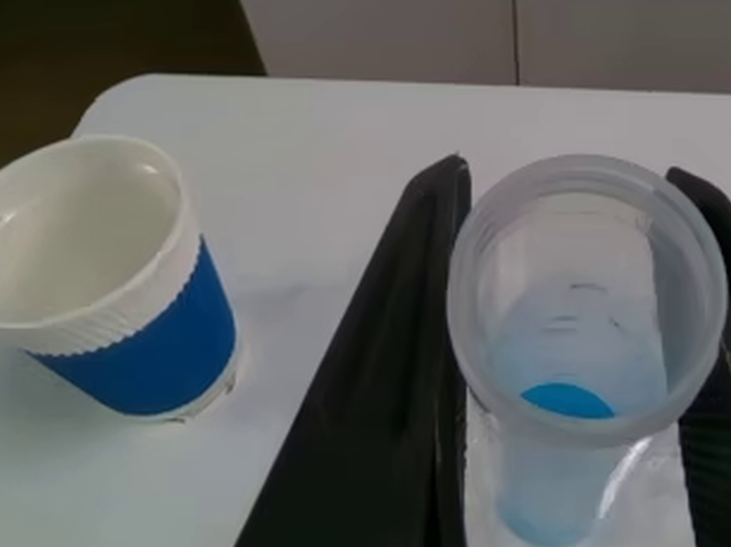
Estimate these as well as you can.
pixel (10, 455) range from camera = 0.323 metres
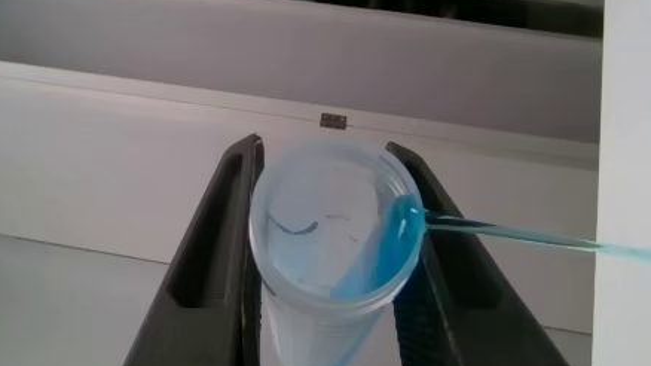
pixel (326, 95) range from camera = 1.044 metres
